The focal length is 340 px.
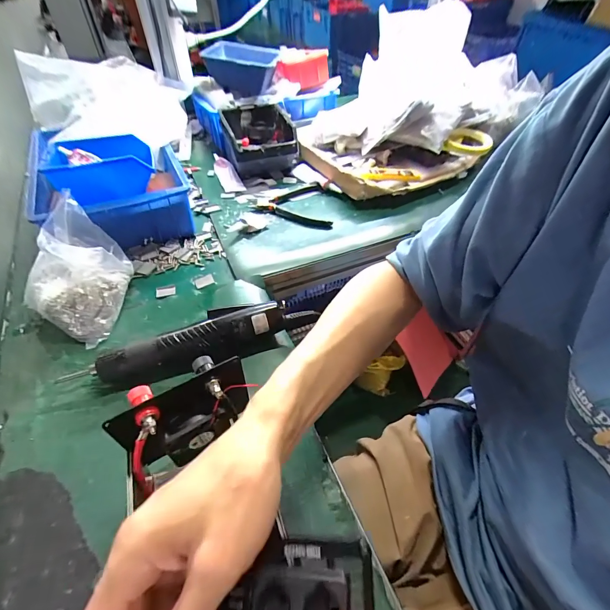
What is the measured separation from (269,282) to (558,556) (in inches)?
15.83

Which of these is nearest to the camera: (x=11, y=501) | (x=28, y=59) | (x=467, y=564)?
(x=11, y=501)

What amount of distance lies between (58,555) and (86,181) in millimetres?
393

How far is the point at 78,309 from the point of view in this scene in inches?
14.89

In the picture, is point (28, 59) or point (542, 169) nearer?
point (542, 169)

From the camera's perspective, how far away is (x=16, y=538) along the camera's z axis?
0.265m

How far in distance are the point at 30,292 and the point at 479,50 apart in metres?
2.013

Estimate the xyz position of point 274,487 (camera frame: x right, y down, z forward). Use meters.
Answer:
(-0.017, 0.100, 0.187)

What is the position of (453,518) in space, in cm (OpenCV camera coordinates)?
(15.5, 22.2, 35.5)

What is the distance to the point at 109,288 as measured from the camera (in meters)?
0.400

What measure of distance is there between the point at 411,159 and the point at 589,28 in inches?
50.77

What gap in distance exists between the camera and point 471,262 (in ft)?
0.953

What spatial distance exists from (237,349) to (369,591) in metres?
0.255

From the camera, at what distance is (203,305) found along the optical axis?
0.431 metres

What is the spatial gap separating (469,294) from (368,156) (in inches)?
15.81

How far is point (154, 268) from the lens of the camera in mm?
477

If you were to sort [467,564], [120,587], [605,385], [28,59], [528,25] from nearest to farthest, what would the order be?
[120,587], [605,385], [467,564], [28,59], [528,25]

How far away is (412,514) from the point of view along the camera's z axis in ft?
1.156

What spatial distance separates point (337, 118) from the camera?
741mm

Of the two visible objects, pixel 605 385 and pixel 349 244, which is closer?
pixel 605 385

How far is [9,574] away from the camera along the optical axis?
0.251m

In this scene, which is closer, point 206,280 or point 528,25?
point 206,280

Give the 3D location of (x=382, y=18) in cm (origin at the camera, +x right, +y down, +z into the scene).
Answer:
(17.0, -62.9, 74.7)
